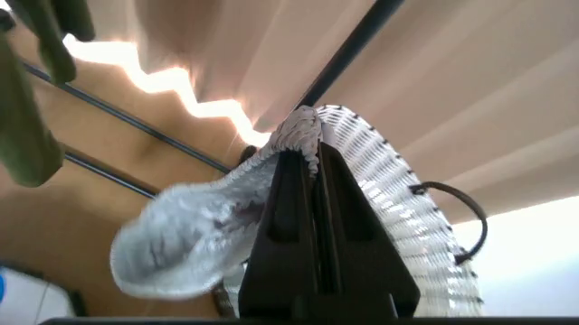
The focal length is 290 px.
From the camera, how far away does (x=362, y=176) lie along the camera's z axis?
0.614 meters

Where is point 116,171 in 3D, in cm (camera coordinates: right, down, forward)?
(-42.3, 1.7, 71.8)

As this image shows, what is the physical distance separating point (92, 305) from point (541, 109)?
106.4 cm

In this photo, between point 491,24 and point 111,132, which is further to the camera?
point 111,132

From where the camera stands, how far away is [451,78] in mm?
659

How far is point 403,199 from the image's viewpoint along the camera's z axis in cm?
56.1

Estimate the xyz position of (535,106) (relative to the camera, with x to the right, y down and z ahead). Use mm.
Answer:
(552, -129, 653)

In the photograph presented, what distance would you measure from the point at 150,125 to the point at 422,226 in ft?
2.302

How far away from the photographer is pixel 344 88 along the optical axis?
0.746 m

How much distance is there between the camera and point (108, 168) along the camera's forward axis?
0.713 m

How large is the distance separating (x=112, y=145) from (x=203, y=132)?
231 mm

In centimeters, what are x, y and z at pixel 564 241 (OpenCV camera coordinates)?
(70.4, 19.7, 74.5)

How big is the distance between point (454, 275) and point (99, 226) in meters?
0.737

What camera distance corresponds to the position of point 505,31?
545 mm

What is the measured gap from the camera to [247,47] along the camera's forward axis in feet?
2.314

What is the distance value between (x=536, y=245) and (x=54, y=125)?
128.2 centimetres

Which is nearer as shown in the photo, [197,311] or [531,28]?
[531,28]

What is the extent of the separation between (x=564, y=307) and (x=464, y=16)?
2.446ft

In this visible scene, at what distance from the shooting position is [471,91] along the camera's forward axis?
2.216ft

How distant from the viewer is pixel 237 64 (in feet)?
2.492
